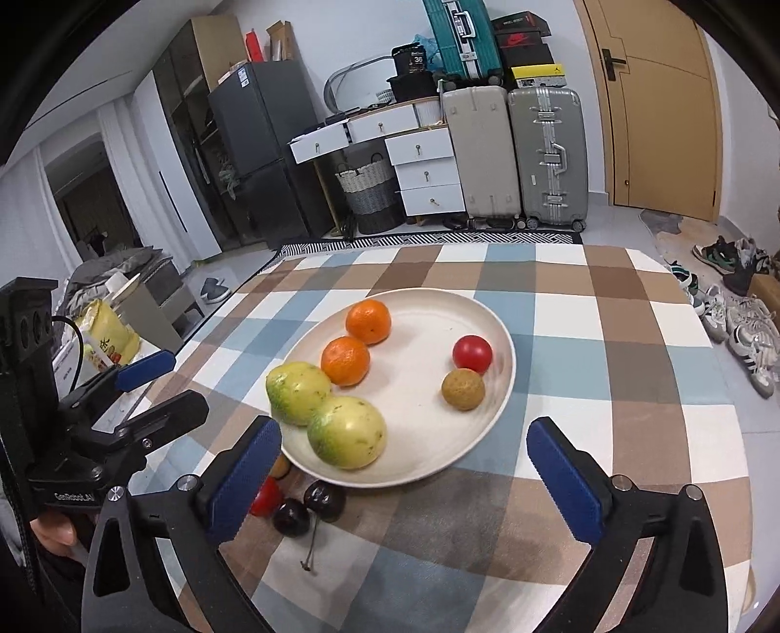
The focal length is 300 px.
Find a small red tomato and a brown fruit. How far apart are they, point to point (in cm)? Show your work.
Small red tomato: pixel (472, 352), depth: about 20.6 cm
Brown fruit: pixel (464, 385), depth: about 18.9 cm
Gap across the image: about 2.2 cm
Depth gap = 20.6 - 18.9 = 1.7 cm
Straight-line distance = sqrt(gap across the image^2 + depth gap^2) = sqrt(2.2^2 + 1.7^2) = 2.8 cm
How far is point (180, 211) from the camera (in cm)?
223.5
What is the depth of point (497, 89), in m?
0.95
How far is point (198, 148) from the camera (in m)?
1.68
